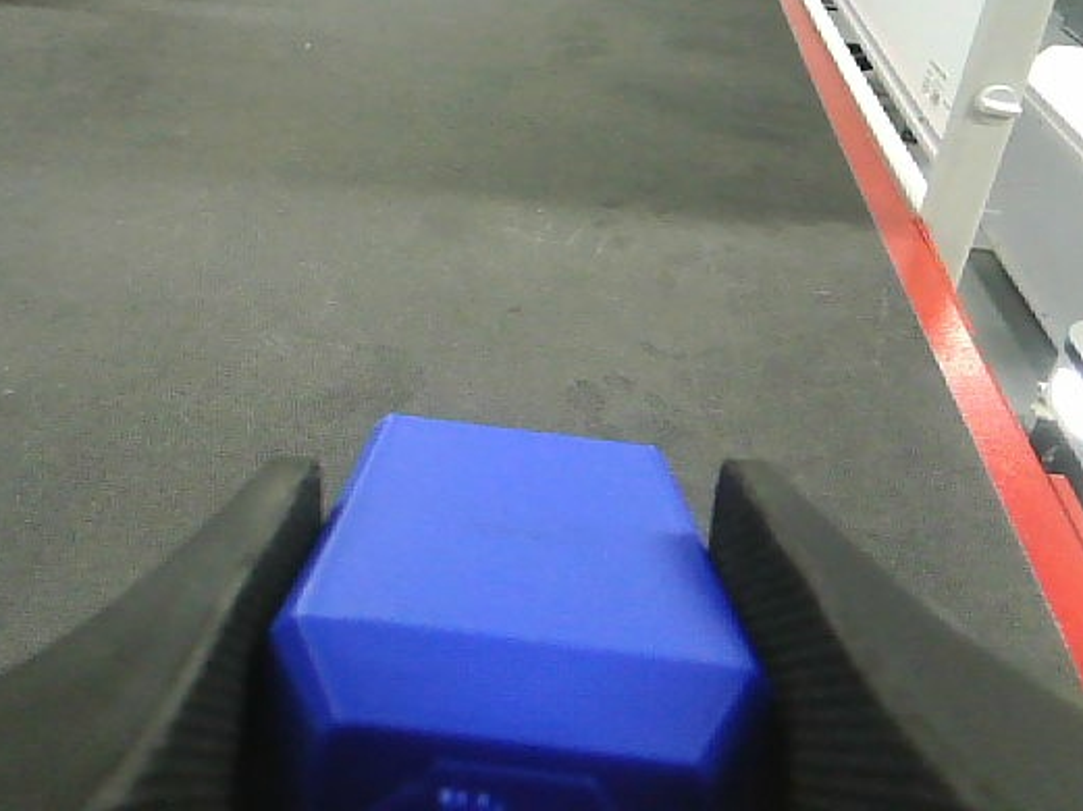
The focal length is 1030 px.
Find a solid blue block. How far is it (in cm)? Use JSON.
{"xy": [508, 633], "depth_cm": 9.0}
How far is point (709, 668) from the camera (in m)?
0.09
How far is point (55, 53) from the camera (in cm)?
85.2
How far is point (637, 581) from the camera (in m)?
0.10
